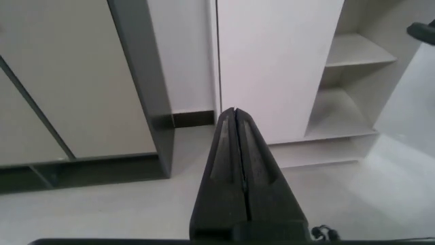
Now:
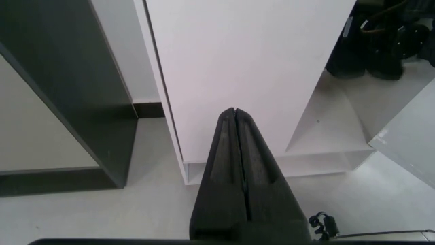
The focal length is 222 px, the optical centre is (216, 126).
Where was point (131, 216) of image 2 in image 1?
[178, 201]
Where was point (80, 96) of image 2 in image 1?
[150, 95]
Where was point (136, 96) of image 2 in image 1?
[175, 107]
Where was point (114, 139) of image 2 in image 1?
[164, 136]
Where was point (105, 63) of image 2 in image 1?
[158, 77]
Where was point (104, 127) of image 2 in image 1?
[160, 124]
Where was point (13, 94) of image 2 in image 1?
[118, 87]
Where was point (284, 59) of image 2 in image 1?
[300, 54]
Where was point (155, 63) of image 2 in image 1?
[216, 60]
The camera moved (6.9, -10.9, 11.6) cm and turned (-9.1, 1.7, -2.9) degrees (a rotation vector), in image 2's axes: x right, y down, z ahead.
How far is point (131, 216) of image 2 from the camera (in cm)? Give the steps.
In image 1: (178, 201)
Lens distortion: small
Without the rotation = (178, 201) rotated by (9.1, -1.7, 2.9) degrees = (170, 162)
Shift in y = 162 - 216 = -54 px
Pixels from centre = 162 - 126 = 36 px
Depth = (focal length * move down - pixels from centre * move ahead) / shift = (222 * (-10.9) - 36 * 11.6) / (-54) = (-2419.8 - 417.6) / (-54) = -2837.4 / (-54) = 52.5 cm
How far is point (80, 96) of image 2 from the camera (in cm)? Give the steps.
In image 1: (150, 95)
Lens distortion: small
Without the rotation = (150, 95) rotated by (9.1, -1.7, 2.9) degrees = (143, 54)
Shift in x = 143 - 80 = 63 px
Pixels from centre = 143 - 216 = -73 px
Depth = (focal length * move right - pixels from centre * move ahead) / shift = (222 * 6.9 - (-73) * 11.6) / 63 = (1531.8 - (-846.8)) / 63 = 2378.6 / 63 = 37.8 cm
